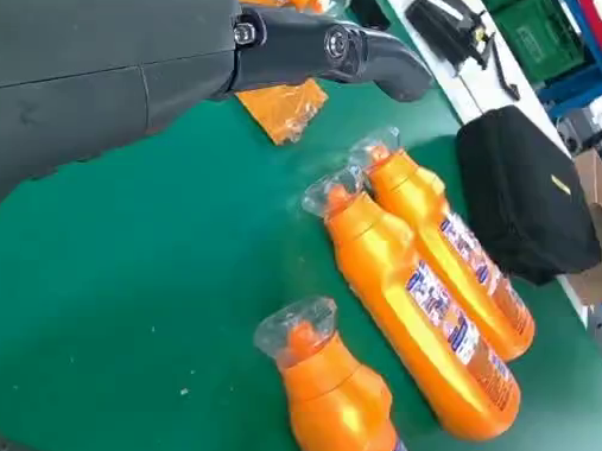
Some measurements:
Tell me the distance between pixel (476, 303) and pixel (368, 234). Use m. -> roughly 0.170 m
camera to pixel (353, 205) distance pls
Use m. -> roughly 0.462 m
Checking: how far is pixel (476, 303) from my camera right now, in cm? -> roughly 54.5 cm
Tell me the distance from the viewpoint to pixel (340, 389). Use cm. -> roughly 35.7 cm
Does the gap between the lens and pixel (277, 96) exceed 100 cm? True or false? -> false
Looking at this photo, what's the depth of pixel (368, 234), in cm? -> roughly 45.9 cm
